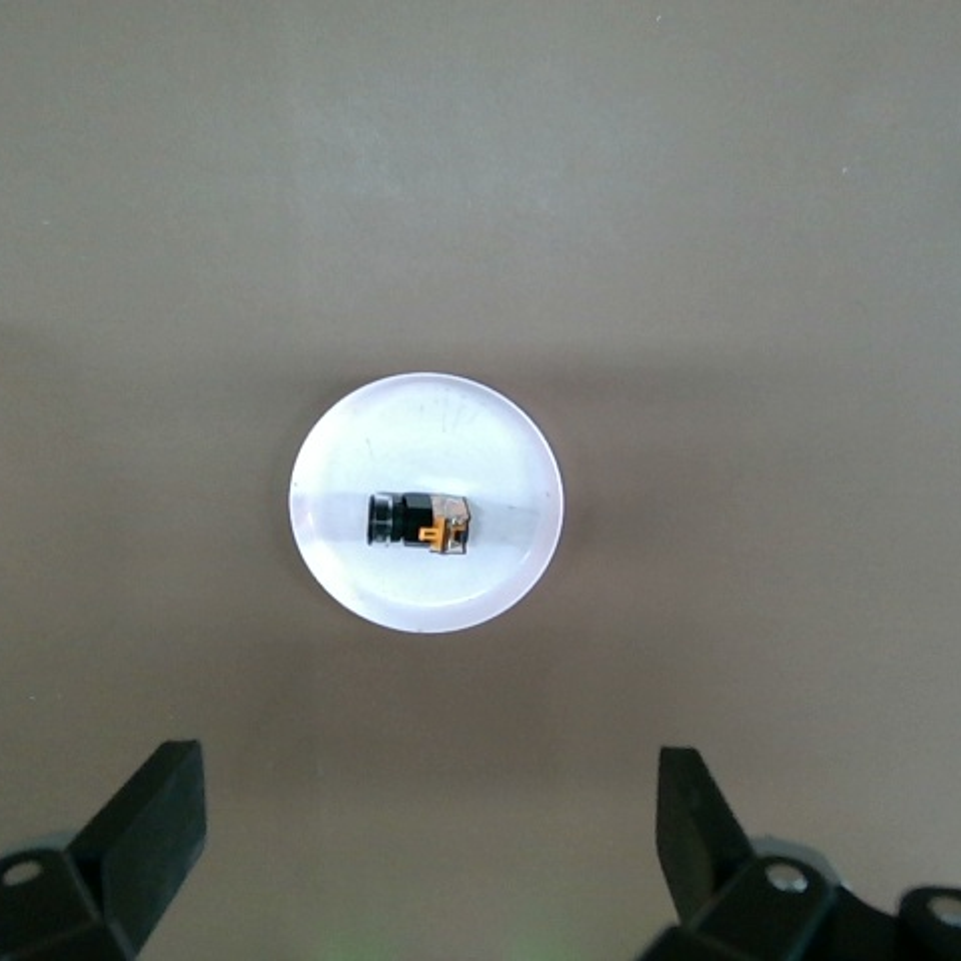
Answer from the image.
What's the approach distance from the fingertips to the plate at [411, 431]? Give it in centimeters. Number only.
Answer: 37.2
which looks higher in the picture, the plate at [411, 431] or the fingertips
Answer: the plate at [411, 431]
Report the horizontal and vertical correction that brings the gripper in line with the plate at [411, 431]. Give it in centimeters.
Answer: 3.9 left, 5.3 up
